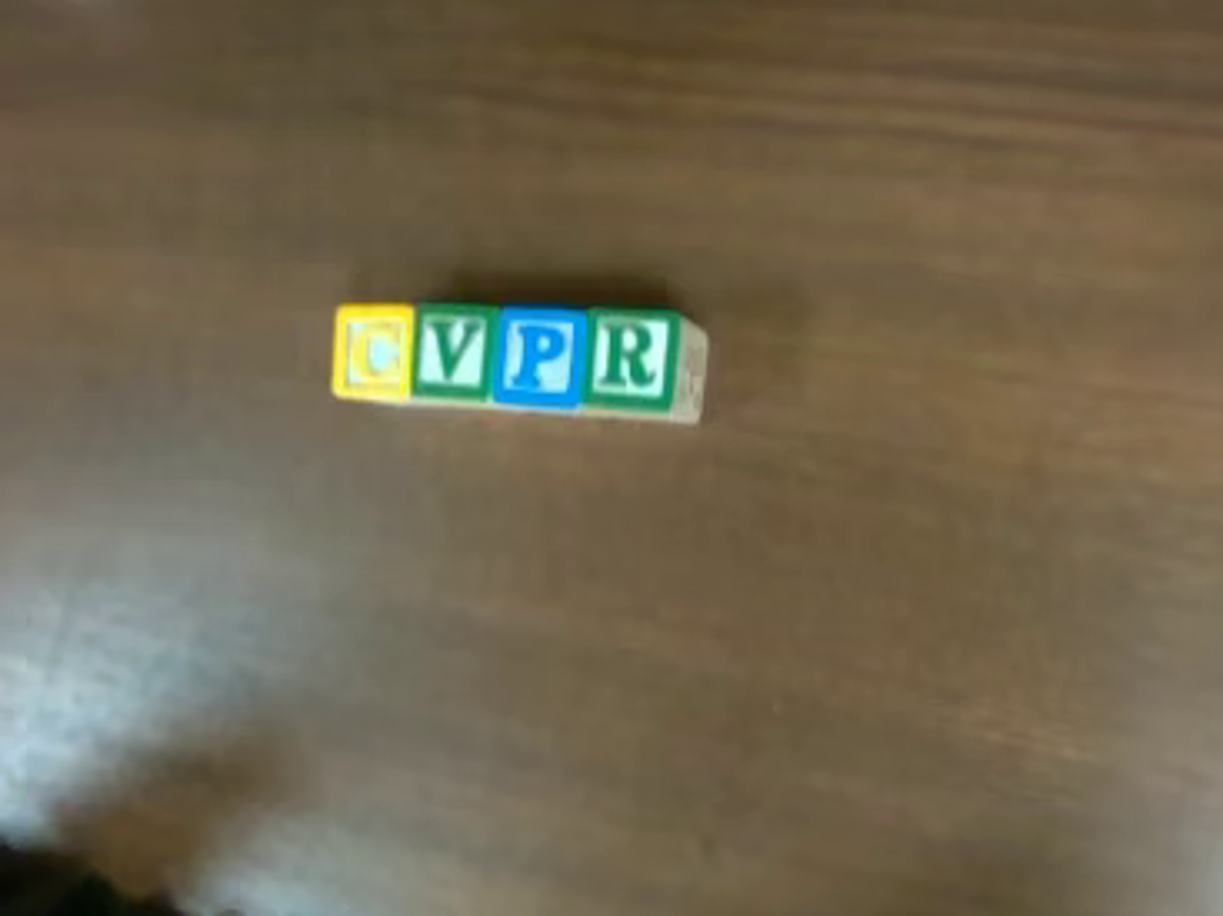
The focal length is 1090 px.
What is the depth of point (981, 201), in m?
0.324
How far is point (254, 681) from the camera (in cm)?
41.2
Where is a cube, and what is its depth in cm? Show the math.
Pixel: (374, 328)
Endpoints: (374, 304), (374, 398)
Size in the image = 398 - 304 = 94 px
Actual size ≈ 3.1 cm
Depth = focal length * actual size / size in the image = 1090 * 3.1 / 94 = 35.9 cm
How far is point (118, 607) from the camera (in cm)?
43.2
